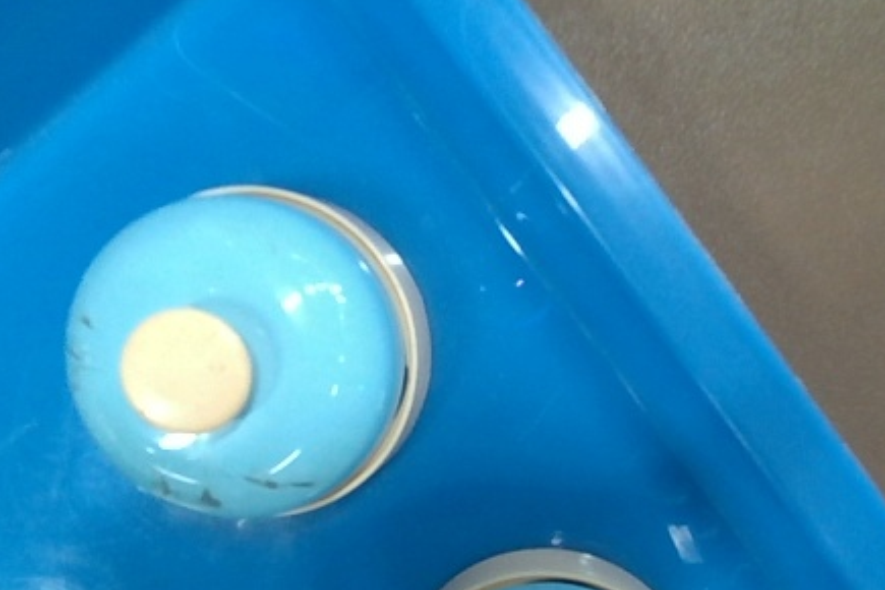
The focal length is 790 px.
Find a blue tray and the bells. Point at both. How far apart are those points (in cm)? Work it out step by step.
Blue tray: at (566, 127), depth ≈ 13.0 cm
Bells: at (241, 350), depth ≈ 12.5 cm
Difference in the image plane ≈ 6.4 cm
Depth difference = 13.0 − 12.5 = 0.5 cm
Distance = √(difference in the image plane² + depth difference²) = √(6.4² + 0.5²) = 6.4 cm
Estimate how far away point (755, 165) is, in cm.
16.1
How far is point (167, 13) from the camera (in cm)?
15.4
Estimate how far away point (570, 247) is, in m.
0.14
